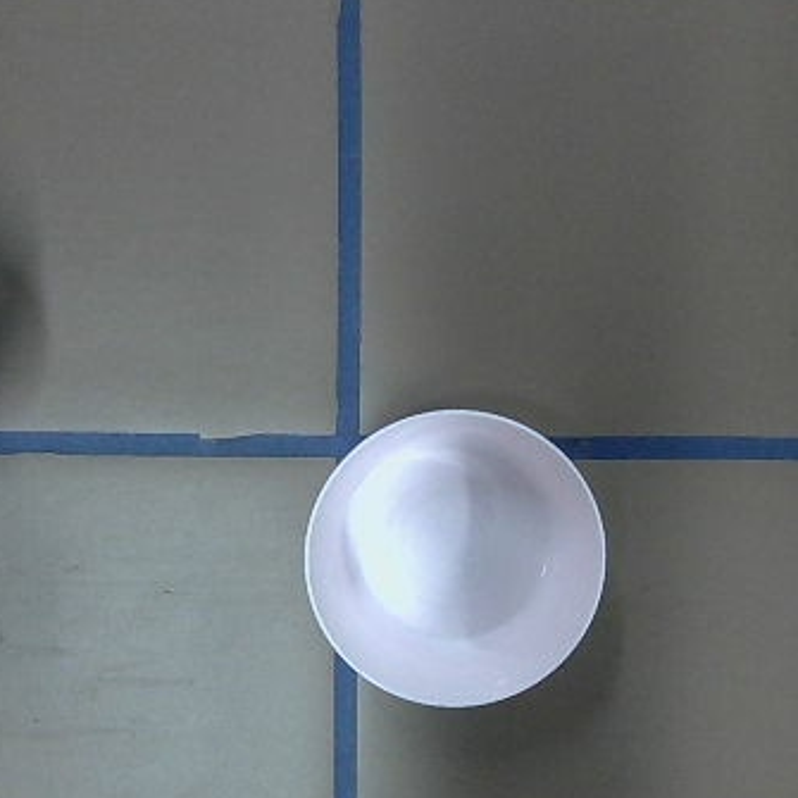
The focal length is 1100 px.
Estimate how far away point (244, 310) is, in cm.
46.4
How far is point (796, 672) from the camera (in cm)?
48.3
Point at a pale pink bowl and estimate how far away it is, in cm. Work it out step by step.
Position in the image: (458, 558)
Opposite edges: (303, 559), (606, 559)
Size in the image = 606 - 303 = 303 px
True size ≈ 12.0 cm
Distance from the camera = focal length × true size / size in the image = 1100 × 12.0 / 303 = 43.6 cm
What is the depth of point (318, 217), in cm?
45.9
